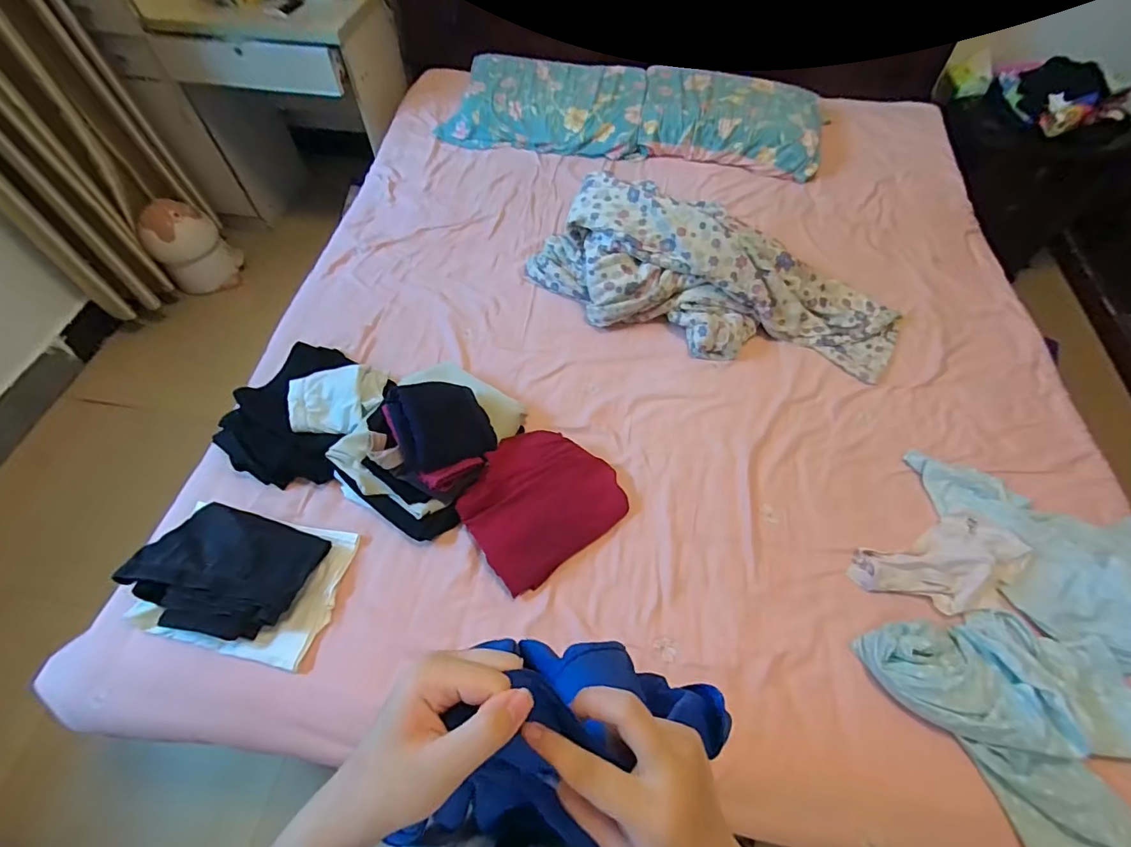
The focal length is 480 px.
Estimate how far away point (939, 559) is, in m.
0.79
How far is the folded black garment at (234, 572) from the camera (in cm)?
78.2
